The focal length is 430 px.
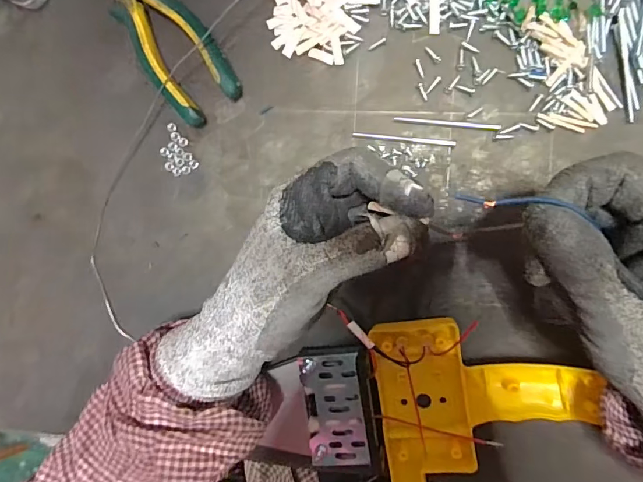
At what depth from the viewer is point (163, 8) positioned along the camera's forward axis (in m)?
0.307

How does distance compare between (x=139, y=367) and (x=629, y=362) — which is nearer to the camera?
(x=629, y=362)

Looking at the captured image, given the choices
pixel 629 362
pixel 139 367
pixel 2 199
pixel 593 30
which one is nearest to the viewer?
pixel 629 362

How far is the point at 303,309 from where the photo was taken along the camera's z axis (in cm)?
20.7

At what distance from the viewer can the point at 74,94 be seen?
1.128 feet

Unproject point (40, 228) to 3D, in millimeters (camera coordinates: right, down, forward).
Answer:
(-222, -10, 351)

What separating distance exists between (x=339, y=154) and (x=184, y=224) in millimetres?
164

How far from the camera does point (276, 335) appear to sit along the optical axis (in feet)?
0.709

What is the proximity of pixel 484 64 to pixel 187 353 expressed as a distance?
0.263 metres

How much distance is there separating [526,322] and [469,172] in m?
0.111

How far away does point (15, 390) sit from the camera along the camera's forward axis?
361 millimetres

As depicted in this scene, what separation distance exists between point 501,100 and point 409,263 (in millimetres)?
129

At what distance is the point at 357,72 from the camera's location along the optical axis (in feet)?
1.004

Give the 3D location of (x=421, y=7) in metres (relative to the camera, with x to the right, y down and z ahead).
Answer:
(0.069, -0.160, 0.295)

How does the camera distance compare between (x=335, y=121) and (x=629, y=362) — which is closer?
(x=629, y=362)

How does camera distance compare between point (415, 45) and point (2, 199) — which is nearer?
point (415, 45)

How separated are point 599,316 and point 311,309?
0.414ft

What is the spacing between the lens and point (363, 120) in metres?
0.309

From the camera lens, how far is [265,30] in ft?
1.033

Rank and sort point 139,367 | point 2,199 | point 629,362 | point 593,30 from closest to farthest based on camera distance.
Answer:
1. point 629,362
2. point 139,367
3. point 593,30
4. point 2,199

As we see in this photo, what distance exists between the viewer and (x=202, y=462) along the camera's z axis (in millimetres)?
236

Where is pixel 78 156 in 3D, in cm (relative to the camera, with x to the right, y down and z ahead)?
(-18.8, -6.6, 34.3)

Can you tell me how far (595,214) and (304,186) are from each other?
136 mm
